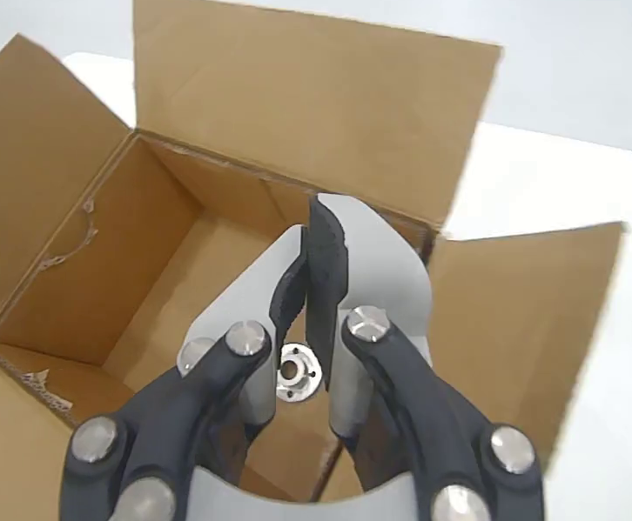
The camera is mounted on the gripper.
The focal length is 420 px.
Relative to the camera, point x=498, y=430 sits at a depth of 7.5 centimetres.
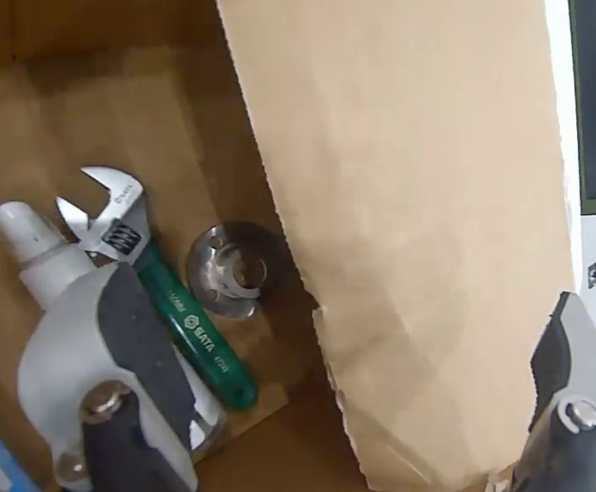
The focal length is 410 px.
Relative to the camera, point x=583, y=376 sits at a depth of 8.1 centimetres.
